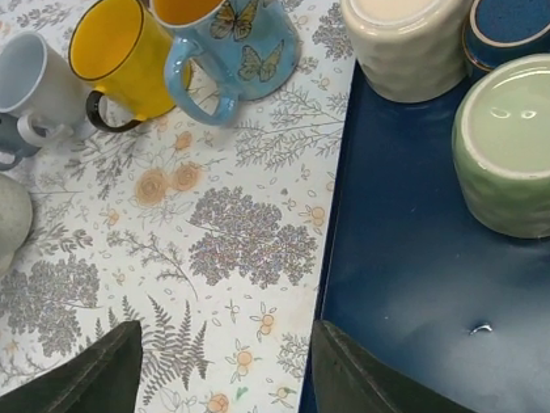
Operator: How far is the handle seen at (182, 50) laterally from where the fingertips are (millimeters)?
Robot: 36 millimetres to the left, more or less.
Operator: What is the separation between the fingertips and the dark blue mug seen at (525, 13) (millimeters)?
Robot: Around 278 millimetres to the dark blue mug seen at (525, 13).
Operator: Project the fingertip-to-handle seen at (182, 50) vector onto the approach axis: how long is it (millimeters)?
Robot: Looks like 293 millimetres.
